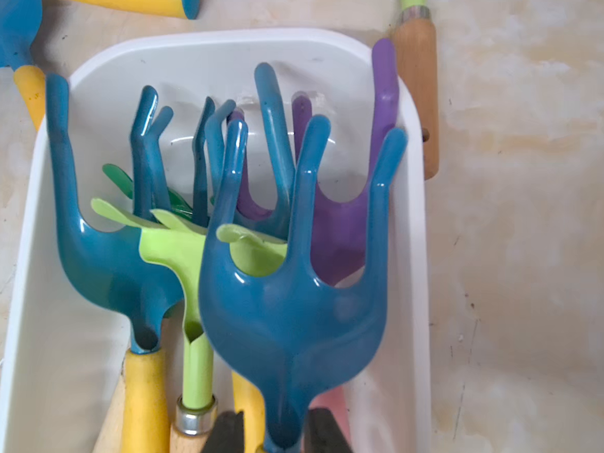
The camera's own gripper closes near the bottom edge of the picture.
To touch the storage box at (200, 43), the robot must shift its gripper 3.3 cm to the left, 9.2 cm up and 11.2 cm forward.
